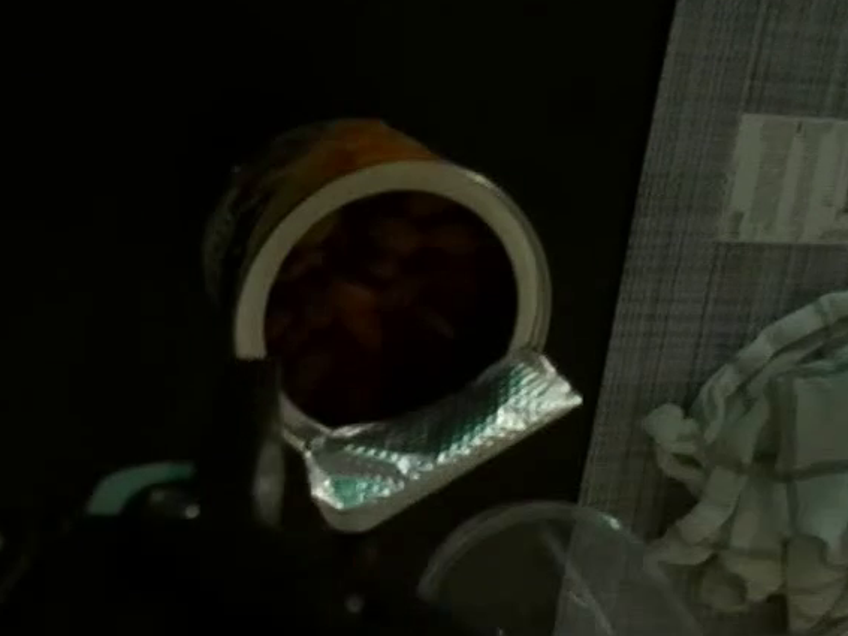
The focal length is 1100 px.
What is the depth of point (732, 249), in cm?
38.0
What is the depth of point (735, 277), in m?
0.38
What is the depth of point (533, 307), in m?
0.29
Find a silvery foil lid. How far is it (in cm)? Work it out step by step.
Pixel: (438, 436)
Opposite edges: (309, 484), (580, 396)
Size in pixels = √((580 − 309)² + (484 − 396)²) = 285 px
Physical size ≈ 7.6 cm
Depth = focal length × physical size / size in pixels = 1100 × 7.6 / 285 = 29.3 cm
